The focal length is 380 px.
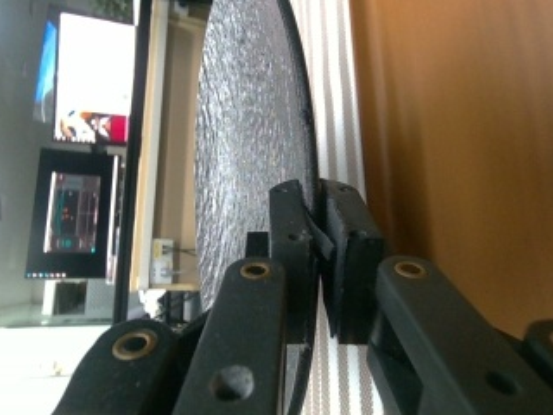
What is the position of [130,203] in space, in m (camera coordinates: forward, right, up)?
(1.321, -0.518, 0.015)

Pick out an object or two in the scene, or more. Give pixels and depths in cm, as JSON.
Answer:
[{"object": "black plate", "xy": [251, 146], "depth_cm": 19.7}]

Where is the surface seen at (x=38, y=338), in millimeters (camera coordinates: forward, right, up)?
(3095, -1996, -1096)

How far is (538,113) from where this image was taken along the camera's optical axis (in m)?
0.133

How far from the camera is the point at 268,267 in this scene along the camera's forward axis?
0.077 meters

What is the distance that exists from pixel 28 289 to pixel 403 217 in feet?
12.302

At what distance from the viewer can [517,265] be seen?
0.446 ft

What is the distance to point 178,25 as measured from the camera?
1592 millimetres

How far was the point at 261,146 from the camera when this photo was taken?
18.3 cm

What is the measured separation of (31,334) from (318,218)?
376.3 cm

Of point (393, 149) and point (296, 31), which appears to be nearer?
point (296, 31)

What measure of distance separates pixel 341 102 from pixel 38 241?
69.57 inches

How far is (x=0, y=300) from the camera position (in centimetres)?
304.8

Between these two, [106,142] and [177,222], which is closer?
[177,222]

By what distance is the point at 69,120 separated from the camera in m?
1.682

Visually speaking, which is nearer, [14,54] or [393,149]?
[393,149]

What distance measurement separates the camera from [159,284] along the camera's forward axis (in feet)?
4.369

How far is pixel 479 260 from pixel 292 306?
10.1 centimetres
